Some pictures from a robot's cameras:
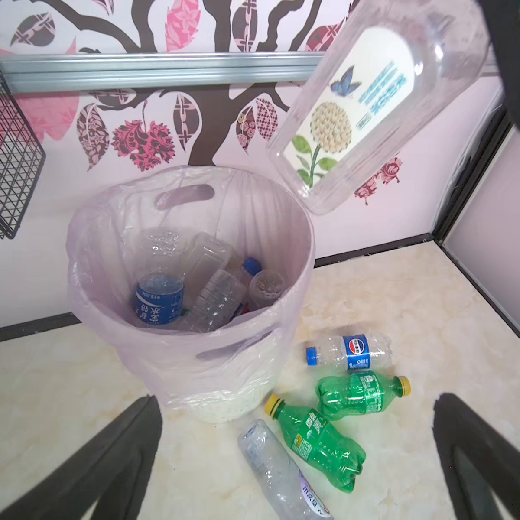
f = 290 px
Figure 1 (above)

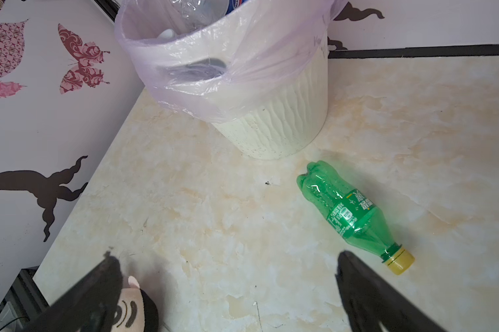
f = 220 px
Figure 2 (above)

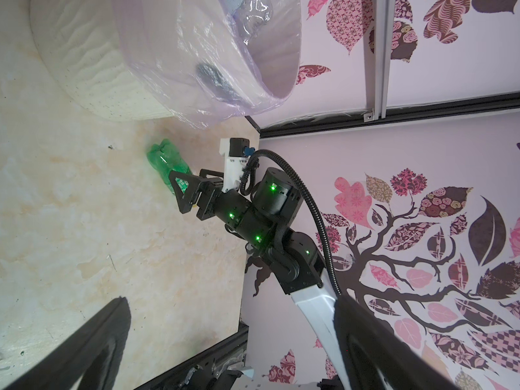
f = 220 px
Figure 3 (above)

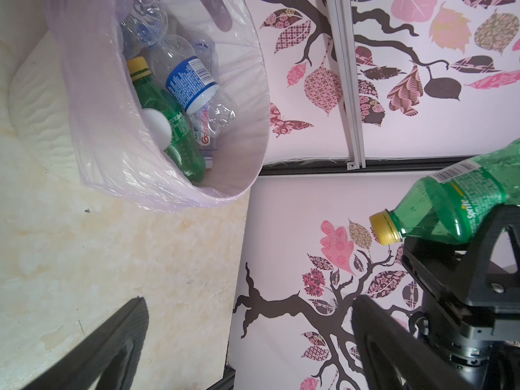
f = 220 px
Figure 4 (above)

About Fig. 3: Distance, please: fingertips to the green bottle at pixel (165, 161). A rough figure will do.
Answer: It's 38cm.
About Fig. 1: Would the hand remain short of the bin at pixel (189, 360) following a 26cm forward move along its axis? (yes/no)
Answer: No
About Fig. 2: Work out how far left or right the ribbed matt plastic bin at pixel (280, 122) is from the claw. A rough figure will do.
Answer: 8cm right to line up with the ribbed matt plastic bin at pixel (280, 122).
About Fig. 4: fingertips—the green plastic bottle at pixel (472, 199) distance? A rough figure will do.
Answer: 21cm, roughly.
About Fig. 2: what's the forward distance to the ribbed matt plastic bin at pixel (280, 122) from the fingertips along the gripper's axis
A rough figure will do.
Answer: Estimated 24cm.
